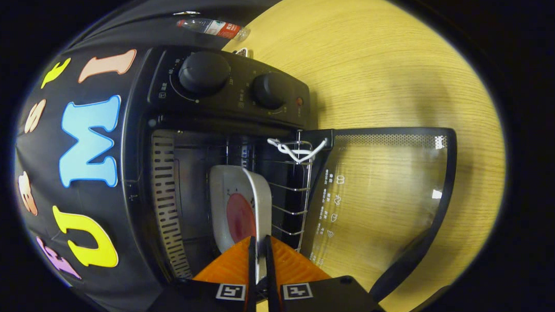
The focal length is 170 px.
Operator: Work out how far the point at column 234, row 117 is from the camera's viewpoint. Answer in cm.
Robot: ~11.9 centimetres
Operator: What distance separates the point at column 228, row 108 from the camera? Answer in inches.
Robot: ~4.4 inches
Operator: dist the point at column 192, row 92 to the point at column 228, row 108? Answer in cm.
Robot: ~2.8 centimetres
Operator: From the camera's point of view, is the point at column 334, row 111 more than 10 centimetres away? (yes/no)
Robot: Yes
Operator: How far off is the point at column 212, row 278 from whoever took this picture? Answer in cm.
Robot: ~6.4 centimetres
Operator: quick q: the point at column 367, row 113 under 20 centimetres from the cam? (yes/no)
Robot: Yes
